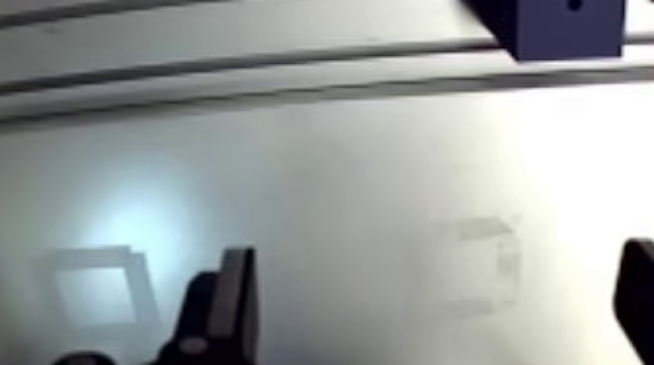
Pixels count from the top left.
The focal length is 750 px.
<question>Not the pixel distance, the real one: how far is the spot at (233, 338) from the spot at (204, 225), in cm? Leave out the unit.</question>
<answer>43.7</answer>
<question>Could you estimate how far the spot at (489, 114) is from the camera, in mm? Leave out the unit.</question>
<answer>535</answer>
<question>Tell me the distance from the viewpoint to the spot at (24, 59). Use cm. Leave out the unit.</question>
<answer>49.3</answer>
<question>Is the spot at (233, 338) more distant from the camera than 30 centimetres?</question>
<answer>no</answer>
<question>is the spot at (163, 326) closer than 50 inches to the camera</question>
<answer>yes</answer>
